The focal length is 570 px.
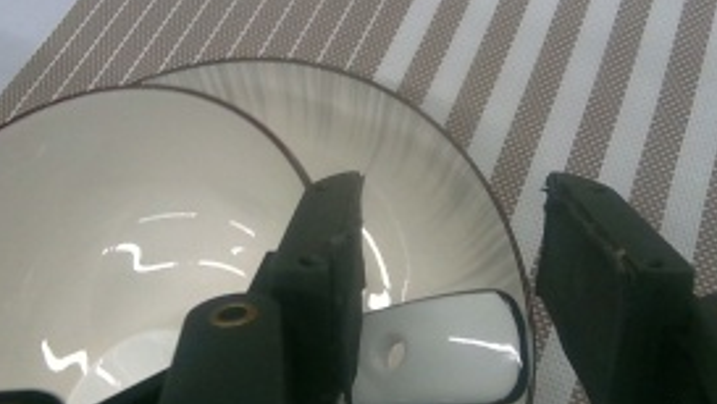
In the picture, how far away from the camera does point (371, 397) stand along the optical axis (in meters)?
0.091

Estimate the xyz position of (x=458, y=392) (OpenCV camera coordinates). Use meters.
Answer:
(0.016, 0.031, 0.093)

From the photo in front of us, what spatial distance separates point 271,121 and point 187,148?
0.181 ft

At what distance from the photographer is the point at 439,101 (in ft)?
0.692

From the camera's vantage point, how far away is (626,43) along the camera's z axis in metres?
0.206

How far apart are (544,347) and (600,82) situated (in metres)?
0.098

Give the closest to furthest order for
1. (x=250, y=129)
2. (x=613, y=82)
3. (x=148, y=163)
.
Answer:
(x=250, y=129) → (x=148, y=163) → (x=613, y=82)

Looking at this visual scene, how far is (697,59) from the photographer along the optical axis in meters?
0.197

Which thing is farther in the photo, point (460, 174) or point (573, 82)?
point (573, 82)

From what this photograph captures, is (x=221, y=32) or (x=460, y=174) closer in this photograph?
(x=460, y=174)

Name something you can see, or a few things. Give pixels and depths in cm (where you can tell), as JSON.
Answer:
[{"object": "ribbed plate", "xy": [437, 192], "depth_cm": 17.5}, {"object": "white bowl", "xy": [40, 258], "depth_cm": 16.2}, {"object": "white spoon", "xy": [442, 352]}]

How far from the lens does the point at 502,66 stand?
212 mm

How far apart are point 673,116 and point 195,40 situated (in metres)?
0.191

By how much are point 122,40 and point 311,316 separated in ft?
0.722

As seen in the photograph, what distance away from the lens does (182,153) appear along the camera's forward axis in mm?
152

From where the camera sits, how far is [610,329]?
74 mm

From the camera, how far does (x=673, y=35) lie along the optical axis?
0.666 feet

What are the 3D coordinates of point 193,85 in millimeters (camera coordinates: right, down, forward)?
(-56, -40, 199)
